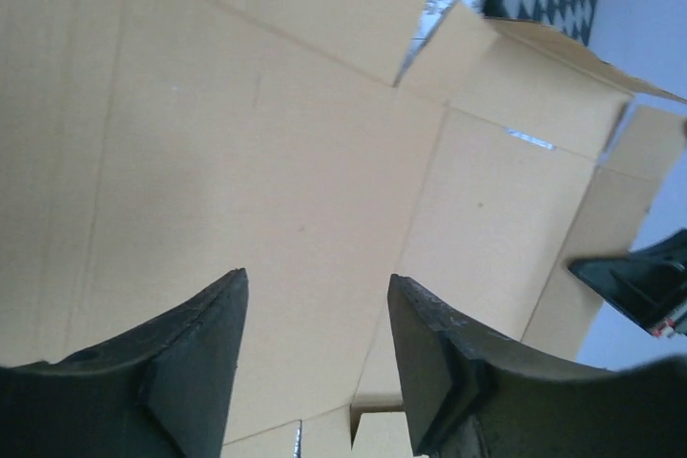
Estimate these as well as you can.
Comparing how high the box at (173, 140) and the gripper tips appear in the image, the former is higher.
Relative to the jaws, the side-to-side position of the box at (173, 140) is 7.5 cm to the left.
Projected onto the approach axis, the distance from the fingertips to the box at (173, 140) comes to 8.7 cm.
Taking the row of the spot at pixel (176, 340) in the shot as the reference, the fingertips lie above it.
